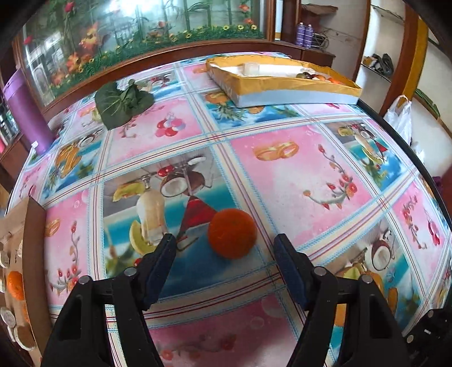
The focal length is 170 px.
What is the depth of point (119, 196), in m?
0.15
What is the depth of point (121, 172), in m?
0.17
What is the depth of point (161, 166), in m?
0.17
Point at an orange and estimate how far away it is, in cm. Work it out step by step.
Pixel: (233, 231)
Edge pixels: (220, 255), (243, 211)
Span in the image = sqrt((243 - 220)**2 + (255 - 211)**2) = 50 px
True span ~ 3.2 cm
Depth = focal length * true span / span in the image = 170 * 3.2 / 50 = 10.9 cm
